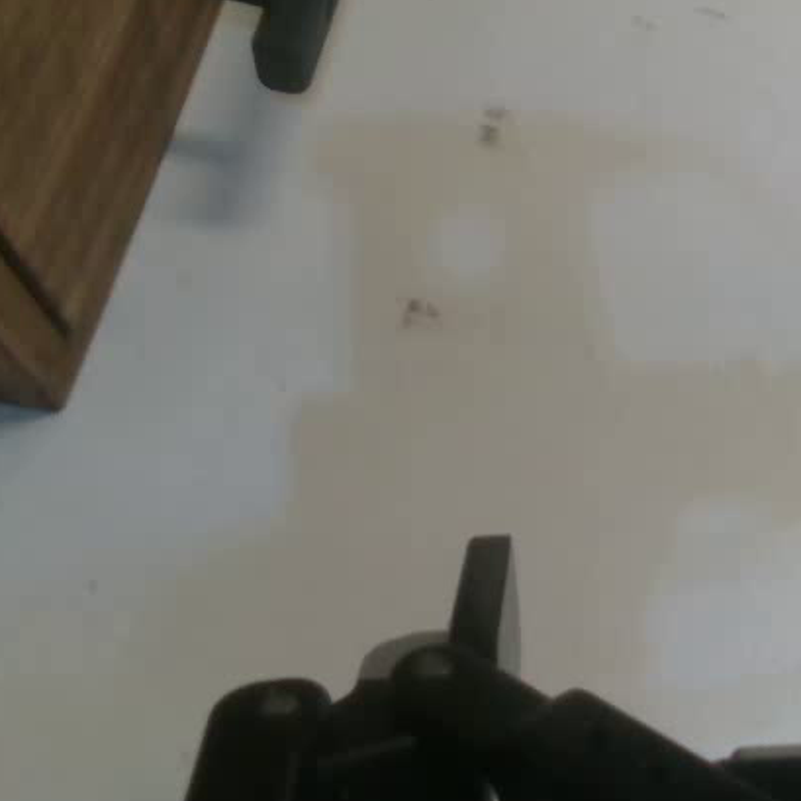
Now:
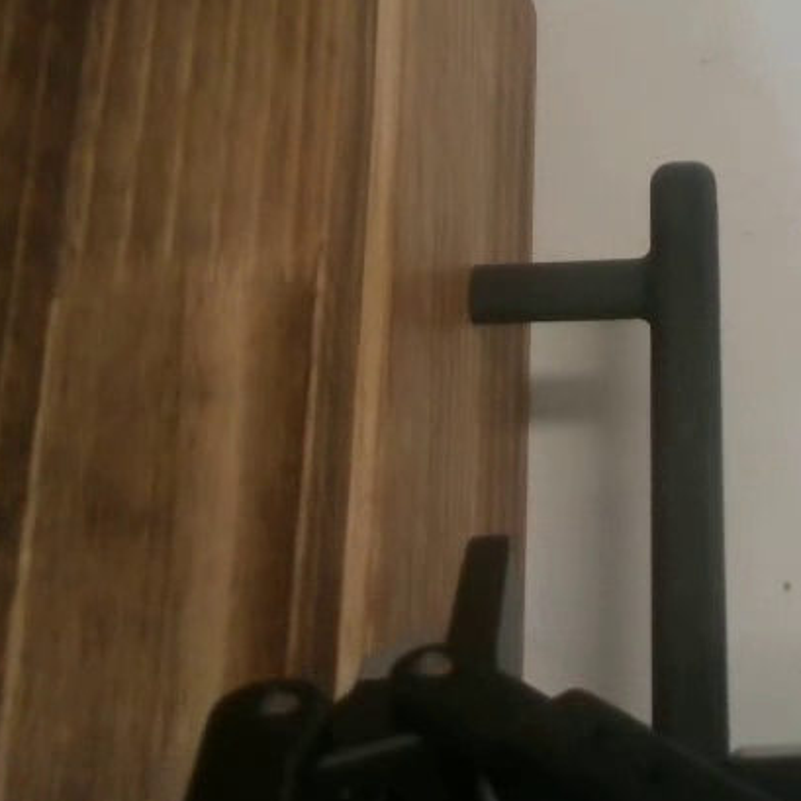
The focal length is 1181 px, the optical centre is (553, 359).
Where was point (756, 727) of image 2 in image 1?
[378, 61]
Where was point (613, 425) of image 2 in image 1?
out of view
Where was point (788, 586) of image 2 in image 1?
out of view
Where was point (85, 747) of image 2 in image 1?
out of view
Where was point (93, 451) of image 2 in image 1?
out of view
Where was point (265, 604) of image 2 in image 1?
out of view
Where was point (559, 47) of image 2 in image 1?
out of view
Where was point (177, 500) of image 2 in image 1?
out of view
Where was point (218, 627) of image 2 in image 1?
out of view
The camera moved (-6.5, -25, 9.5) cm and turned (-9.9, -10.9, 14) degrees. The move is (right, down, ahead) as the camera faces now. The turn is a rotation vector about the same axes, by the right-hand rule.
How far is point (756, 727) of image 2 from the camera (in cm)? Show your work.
In image 1: (378, 61)
Lens distortion: small
Corrected for the turn = (378, 61) rotated by (9.9, 10.9, -14) degrees = (504, -133)
Parallax in y = -133 - 727 = -860 px
Pixels from centre = -133 - 359 = -492 px
Depth = (focal length * move down - pixels from centre * move ahead) / parallax = (1181 * (-25) - (-492) * 9.5) / (-860) = (-29525 - (-4674)) / (-860) = -24851 / (-860) = 28.9 cm
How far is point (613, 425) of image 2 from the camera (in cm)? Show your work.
In image 1: out of view, so can't triangulate
Estimated depth: about 31.7 cm
